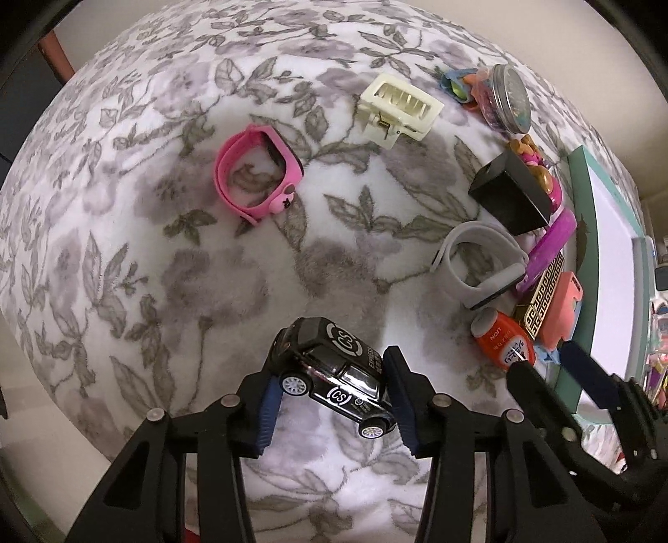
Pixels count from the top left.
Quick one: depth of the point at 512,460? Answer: approx. 0.045m
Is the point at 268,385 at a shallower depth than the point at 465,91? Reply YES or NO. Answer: YES
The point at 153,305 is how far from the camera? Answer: approx. 0.127m
